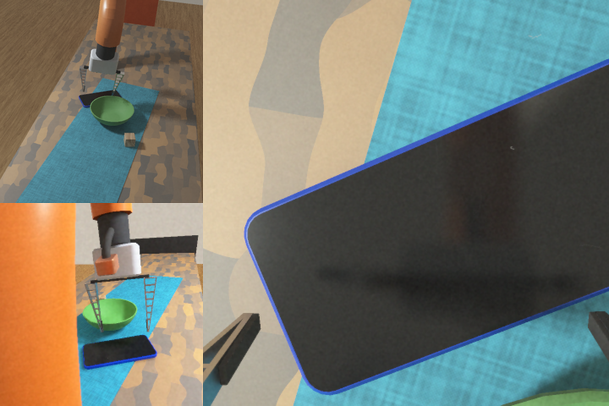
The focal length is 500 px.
**Question:** How far from the camera would you say the spot at 410,118 is?
A) 0.086 metres B) 0.059 metres C) 0.125 metres D) 0.182 metres
**Answer:** D)

**Question:** At what distance from the camera does the spot at 397,290 appear?
A) 0.271 metres B) 0.178 metres C) 0.624 metres D) 0.411 metres
**Answer:** B)

**Question:** What's the camera's distance to the phone at 476,228?
A) 0.300 metres B) 0.174 metres
**Answer:** B)

**Question:** Is the spot at 541,217 more remote from the camera than the spot at 206,274?
A) Yes B) No
**Answer:** B)

**Question:** What's the z-distance of the spot at 228,230 from the camera?
A) 0.123 metres B) 0.195 metres C) 0.310 metres D) 0.077 metres
**Answer:** B)

**Question:** The spot at 410,130 is how far from the camera?
A) 0.183 metres B) 0.051 metres C) 0.078 metres D) 0.120 metres
**Answer:** A)

